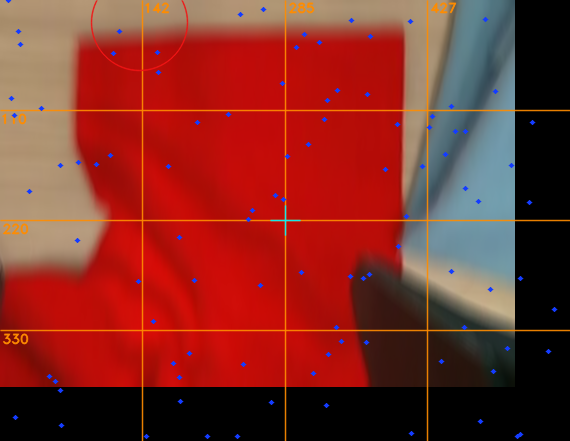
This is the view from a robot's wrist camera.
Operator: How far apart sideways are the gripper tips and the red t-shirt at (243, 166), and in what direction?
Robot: right by 0.032 m
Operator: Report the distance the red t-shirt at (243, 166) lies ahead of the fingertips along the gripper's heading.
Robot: 0.120 m
